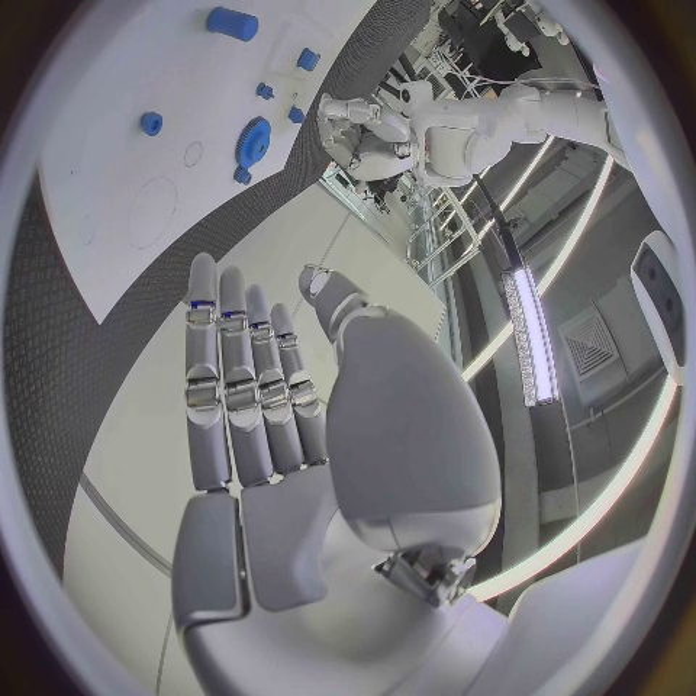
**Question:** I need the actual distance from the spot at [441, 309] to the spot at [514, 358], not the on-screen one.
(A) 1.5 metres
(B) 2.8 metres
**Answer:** A

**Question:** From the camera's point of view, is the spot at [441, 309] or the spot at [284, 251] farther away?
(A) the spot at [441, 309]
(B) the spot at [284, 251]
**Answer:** A

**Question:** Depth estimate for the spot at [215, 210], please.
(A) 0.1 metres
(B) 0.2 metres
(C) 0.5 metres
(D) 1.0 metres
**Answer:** B

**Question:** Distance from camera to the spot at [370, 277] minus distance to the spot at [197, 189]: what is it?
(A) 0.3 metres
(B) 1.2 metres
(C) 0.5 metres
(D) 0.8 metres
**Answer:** B

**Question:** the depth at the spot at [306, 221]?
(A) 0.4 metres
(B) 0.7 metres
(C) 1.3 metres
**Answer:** C

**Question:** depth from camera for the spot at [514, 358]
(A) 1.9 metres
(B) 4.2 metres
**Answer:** A

